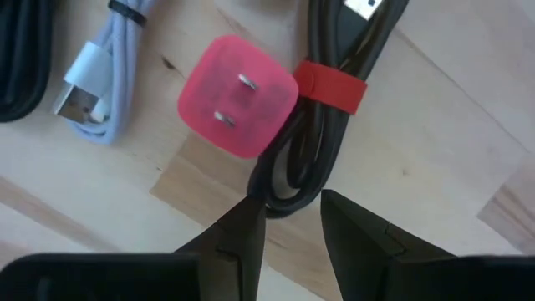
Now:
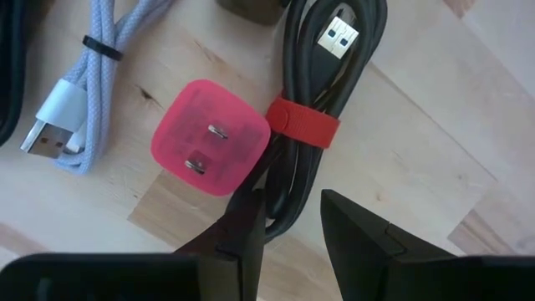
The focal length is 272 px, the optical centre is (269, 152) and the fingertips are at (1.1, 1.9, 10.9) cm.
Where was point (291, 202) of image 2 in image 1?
[316, 170]
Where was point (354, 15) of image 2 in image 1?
out of view
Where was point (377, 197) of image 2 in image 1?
[403, 171]
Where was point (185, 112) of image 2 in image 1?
[213, 68]
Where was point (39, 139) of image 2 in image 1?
[68, 101]
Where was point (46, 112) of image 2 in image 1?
[74, 74]
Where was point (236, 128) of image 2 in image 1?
[263, 84]
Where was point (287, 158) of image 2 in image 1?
[312, 125]
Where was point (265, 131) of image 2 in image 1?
[293, 90]
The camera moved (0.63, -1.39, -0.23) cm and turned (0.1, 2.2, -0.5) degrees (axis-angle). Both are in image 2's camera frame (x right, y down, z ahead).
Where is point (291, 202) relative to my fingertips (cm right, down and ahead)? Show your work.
Match in image 1: (316, 170)
Lens distortion: small
Without the rotation = (316, 170) rotated by (-0.1, -2.2, 0.5) degrees = (305, 171)
Shift in y = 171 - 202 = -31 px
Pixels from centre = 171 - 152 = 19 px
Depth = (focal length * move down - pixels from centre * move ahead) / shift = (272 * (-1.39) - 19 * (-0.23)) / (-31) = (-378.08 - (-4.37)) / (-31) = -373.71 / (-31) = 12.1 cm
Right of the camera = (x - centre x) * depth / focal length = (291 - 269) * 12.1 / 272 = 1.0 cm
Down from the camera = (y - centre y) * depth / focal length = (202 - 152) * 12.1 / 272 = 2.2 cm
From the fingertips = (right, down, depth) - fingertips = (1.0, 2.2, 12.1) - (1.1, 1.9, 10.9) = (-0.1, 0.3, 1.2) cm
If I closed now, would that point be between the fingertips? maybe
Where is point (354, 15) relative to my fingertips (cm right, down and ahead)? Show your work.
Match in image 1: out of view, so can't triangulate
Estimated depth: about 11.0 cm
Right of the camera = (x - centre x) * depth / focal length = (354 - 269) * 11.0 / 272 = 3.4 cm
Down from the camera = (y - centre y) * depth / focal length = (15 - 152) * 11.0 / 272 = -5.5 cm
From the fingertips = (right, down, depth) - fingertips = (3.4, -5.5, 11.0) - (1.1, 1.9, 10.9) = (2.3, -7.4, 0.1) cm
If I closed now, would that point be between the fingertips? no
